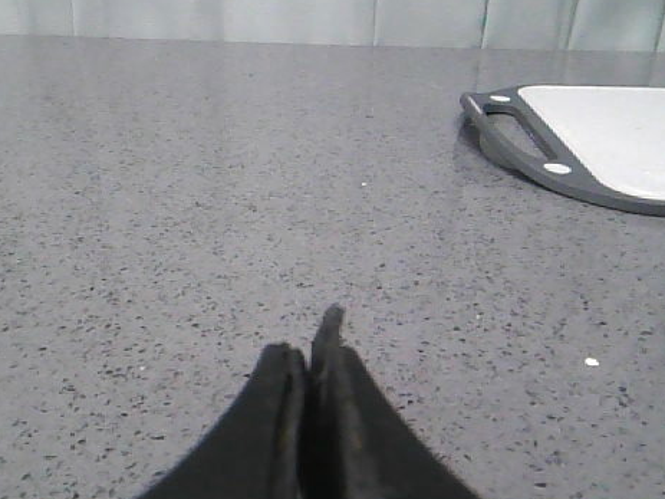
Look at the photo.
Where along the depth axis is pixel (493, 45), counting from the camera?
Roughly 75.1 centimeters

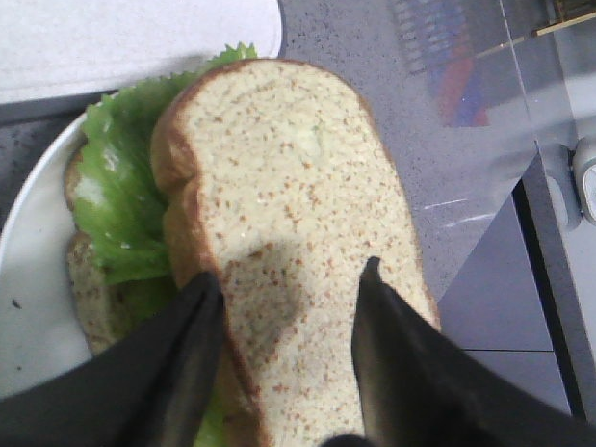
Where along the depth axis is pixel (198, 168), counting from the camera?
Roughly 13.2 centimeters

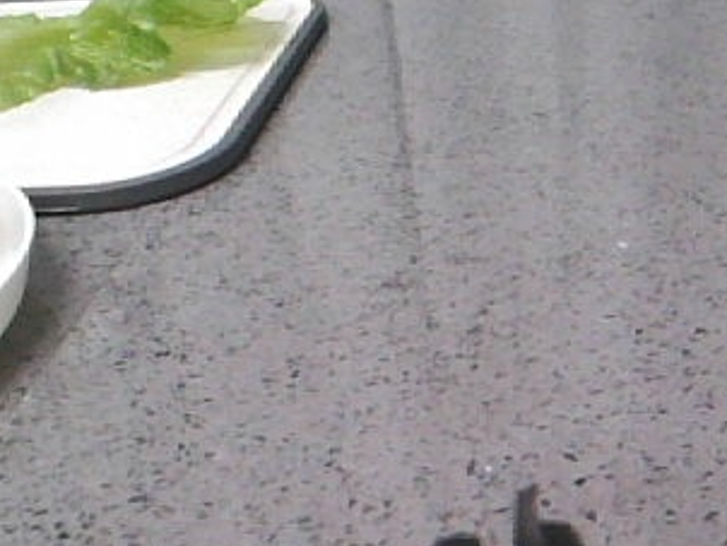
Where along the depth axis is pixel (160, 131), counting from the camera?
Roughly 44.3 centimeters

